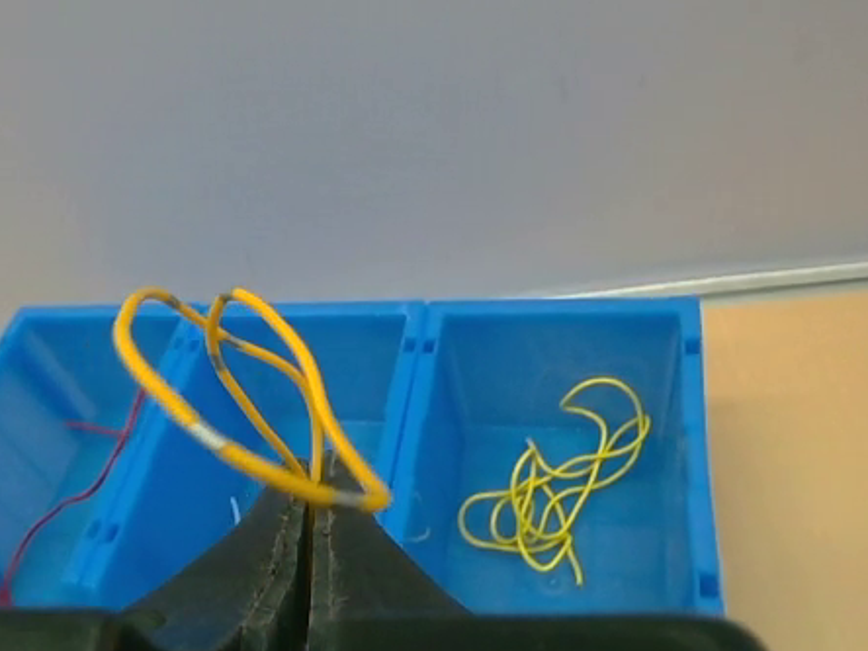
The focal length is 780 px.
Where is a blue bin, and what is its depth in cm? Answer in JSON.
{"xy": [499, 366], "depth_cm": 48.1}
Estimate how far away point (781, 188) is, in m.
0.53
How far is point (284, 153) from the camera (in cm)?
53.5
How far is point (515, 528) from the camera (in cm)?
47.3
